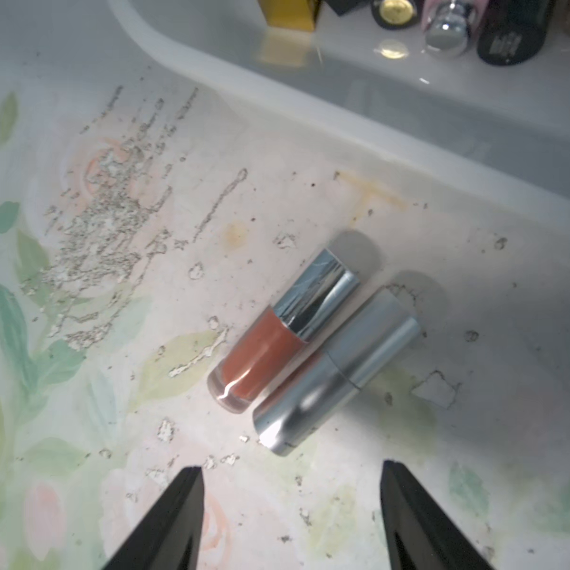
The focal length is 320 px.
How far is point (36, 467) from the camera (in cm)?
18.7
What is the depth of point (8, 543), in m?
0.19
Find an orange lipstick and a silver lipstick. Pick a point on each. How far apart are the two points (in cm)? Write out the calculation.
Orange lipstick: at (257, 360), depth ≈ 12.8 cm
Silver lipstick: at (337, 375), depth ≈ 12.2 cm
Offset in the image plane ≈ 3.1 cm
Depth offset = 12.8 - 12.2 = 0.6 cm
Straight-line distance = √(offset in the image plane² + depth offset²) = √(3.1² + 0.6²) = 3.2 cm
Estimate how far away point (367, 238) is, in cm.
13.8
